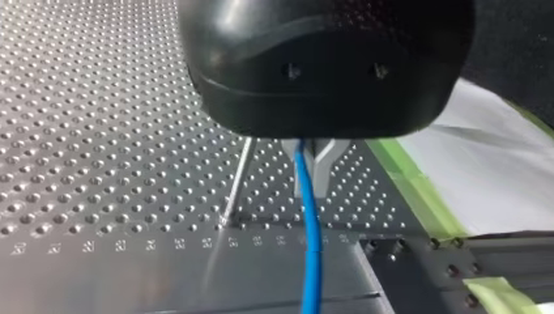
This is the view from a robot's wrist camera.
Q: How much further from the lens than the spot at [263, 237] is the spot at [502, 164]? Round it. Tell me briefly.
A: Roughly 24 centimetres.
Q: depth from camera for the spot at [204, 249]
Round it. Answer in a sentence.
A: The depth is 29 centimetres.
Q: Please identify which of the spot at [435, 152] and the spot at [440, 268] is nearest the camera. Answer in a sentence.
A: Pretty sure it's the spot at [440, 268].
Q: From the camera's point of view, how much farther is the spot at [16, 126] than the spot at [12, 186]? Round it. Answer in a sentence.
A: It's 5 centimetres deeper.
